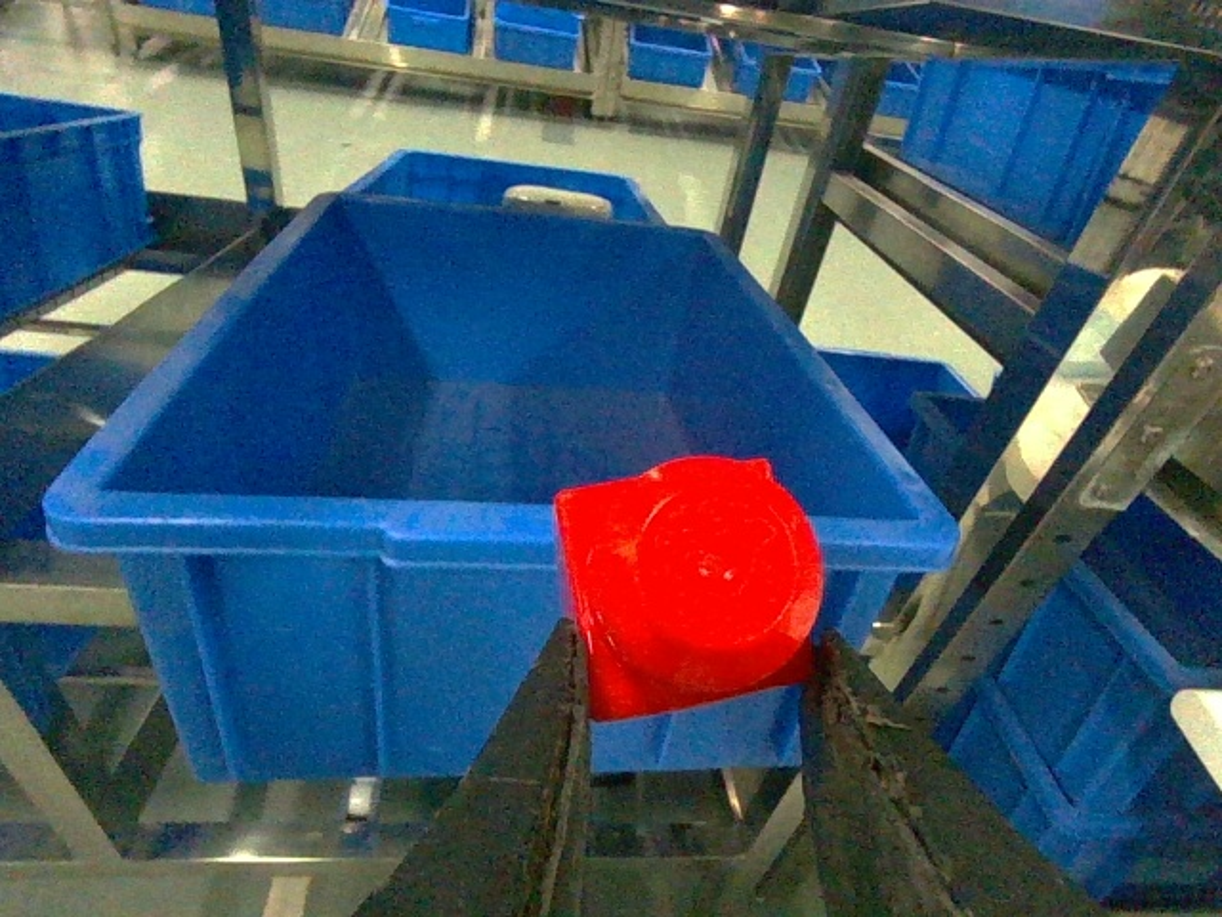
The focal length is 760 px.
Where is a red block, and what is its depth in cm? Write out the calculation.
Pixel: (688, 583)
Opposite edges: (568, 609), (822, 552)
Apparent size = √((822 - 568)² + (609 - 552)²) = 260 px
Actual size ≈ 3.1 cm
Depth = focal length · actual size / apparent size = 760 · 3.1 / 260 = 9.1 cm
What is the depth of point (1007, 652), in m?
0.71
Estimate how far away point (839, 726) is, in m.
0.08
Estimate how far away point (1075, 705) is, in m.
0.62
